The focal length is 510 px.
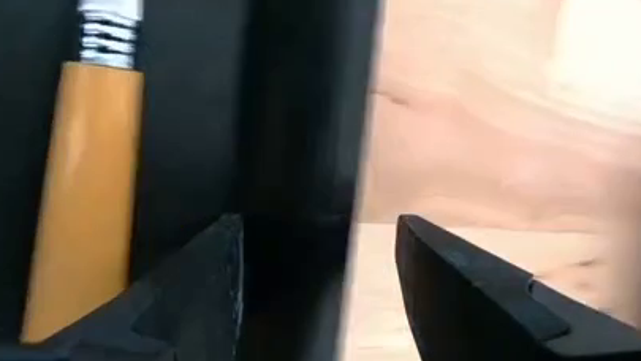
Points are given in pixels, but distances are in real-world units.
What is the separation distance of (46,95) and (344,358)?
0.104m

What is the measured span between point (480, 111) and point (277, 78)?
0.080m

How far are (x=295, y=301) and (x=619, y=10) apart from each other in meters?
0.180

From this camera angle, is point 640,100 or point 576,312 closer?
point 576,312

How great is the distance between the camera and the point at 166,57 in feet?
0.346

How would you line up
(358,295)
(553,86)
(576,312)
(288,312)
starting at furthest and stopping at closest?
(553,86) → (358,295) → (288,312) → (576,312)

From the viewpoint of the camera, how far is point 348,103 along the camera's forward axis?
118 mm

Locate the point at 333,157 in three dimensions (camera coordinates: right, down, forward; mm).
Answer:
(3, -5, 116)

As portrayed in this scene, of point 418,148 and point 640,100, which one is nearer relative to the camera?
point 418,148

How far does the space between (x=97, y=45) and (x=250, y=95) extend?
0.119ft

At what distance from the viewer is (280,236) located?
0.390 ft

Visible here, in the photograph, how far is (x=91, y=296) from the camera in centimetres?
9.6

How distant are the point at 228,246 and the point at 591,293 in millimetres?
185

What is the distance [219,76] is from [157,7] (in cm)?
2.0

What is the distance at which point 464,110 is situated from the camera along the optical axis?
16.4 cm

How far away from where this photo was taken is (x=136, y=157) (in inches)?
4.03

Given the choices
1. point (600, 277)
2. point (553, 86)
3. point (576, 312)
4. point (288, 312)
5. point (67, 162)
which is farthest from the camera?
point (600, 277)

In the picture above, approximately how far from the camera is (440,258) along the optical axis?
0.289ft

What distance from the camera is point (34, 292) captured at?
94 millimetres

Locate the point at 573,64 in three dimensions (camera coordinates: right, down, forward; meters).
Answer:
(0.094, -0.044, 0.195)

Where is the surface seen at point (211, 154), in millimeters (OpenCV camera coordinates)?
(-25, -6, 114)

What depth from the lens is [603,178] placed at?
0.216 metres

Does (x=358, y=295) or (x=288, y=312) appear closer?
(x=288, y=312)
